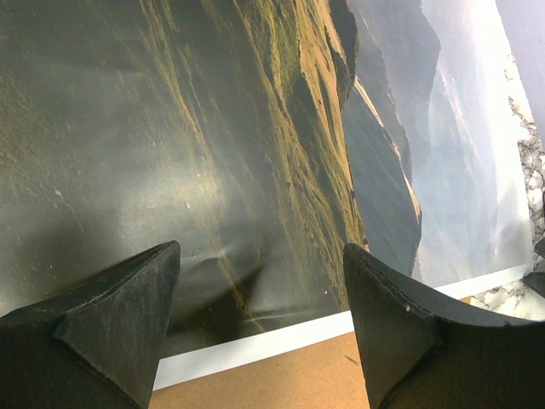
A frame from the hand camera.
Operator: 9.9 cm — is the brown board at [280, 383] closer than that to the camera? Answer yes or no.
Robot: no
Operator: Compare the depth of point [250, 262] and point [110, 210]. Which is farther?
Robot: point [250, 262]
Operator: Guess how far point [35, 264] is from the lens. [cm]
Robot: 12.6
Operator: How far away does point [266, 123] sit from the point where this was shot? [cm]
Robot: 18.1
